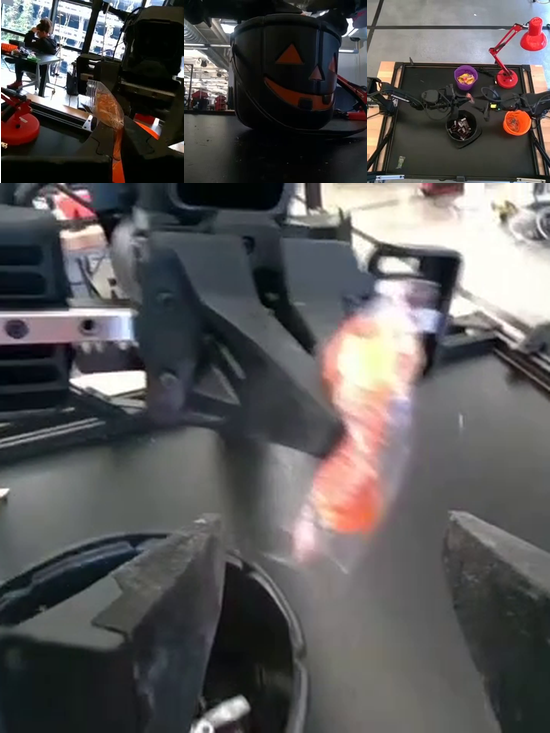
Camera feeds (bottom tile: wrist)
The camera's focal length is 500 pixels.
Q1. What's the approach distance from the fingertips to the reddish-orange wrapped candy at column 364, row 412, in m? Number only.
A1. 0.014

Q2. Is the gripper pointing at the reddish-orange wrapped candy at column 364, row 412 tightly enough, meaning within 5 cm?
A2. Yes

